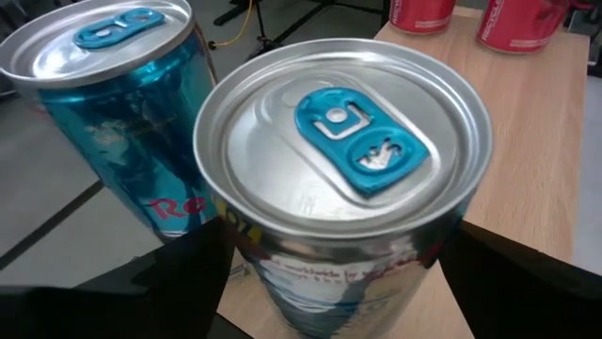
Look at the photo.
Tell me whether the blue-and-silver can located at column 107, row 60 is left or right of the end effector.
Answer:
left
